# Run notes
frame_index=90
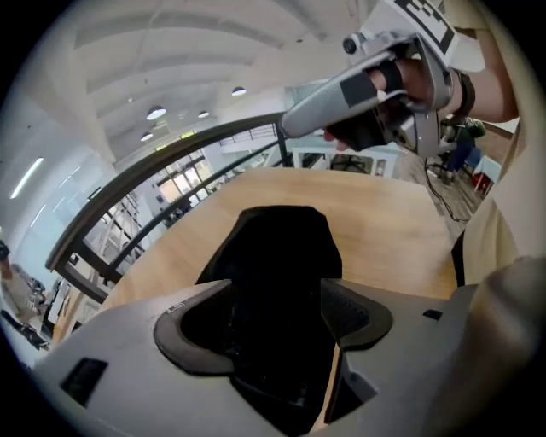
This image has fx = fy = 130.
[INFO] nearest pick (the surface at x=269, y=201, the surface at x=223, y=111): the surface at x=269, y=201
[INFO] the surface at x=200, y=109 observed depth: 4655 mm
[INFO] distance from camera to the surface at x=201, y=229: 363 mm
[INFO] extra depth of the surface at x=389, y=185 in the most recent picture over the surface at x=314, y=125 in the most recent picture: 273 mm
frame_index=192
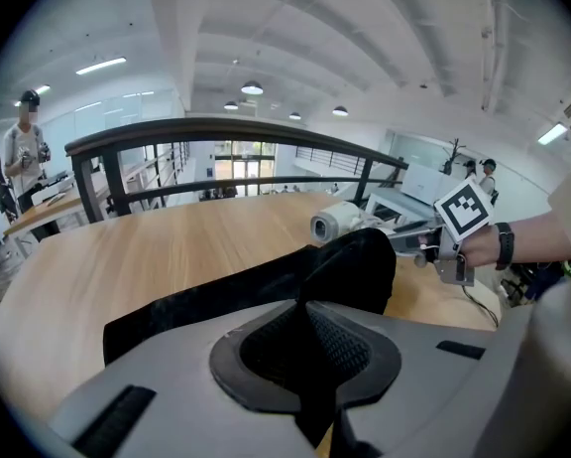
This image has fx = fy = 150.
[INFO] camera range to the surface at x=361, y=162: 5354 mm
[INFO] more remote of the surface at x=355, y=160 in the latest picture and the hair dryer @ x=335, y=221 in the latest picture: the surface at x=355, y=160 in the latest picture
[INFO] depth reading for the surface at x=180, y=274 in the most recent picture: 220 mm
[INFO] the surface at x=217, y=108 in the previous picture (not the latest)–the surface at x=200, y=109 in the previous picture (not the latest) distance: 874 mm
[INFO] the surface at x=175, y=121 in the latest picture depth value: 369 mm
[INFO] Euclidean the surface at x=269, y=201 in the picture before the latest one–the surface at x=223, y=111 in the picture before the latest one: 7652 mm
